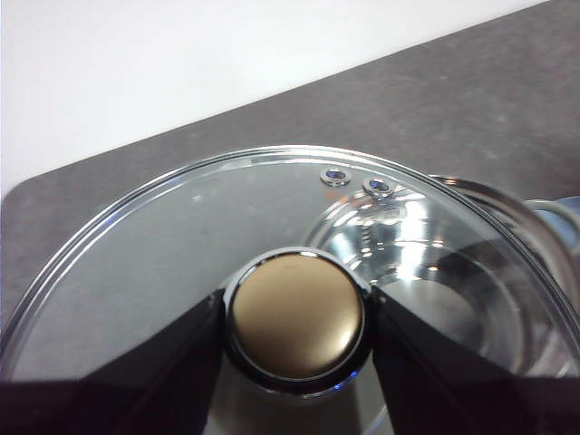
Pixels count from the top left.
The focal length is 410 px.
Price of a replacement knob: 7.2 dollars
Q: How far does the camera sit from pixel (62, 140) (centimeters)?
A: approx. 74.7 cm
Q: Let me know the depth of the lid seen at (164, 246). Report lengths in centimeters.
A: approx. 17.2 cm
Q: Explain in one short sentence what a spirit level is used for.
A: A spirit level shows whether a surface is perfectly horizontal or vertical.
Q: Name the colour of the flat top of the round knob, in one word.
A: Tan
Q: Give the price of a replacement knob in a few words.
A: 7.2 dollars
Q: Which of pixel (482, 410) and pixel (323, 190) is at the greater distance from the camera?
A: pixel (323, 190)
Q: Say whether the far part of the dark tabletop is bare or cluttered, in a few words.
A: Mostly bare
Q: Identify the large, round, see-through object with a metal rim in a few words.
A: A glass lid
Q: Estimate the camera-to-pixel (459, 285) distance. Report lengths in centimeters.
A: approx. 17.0 cm
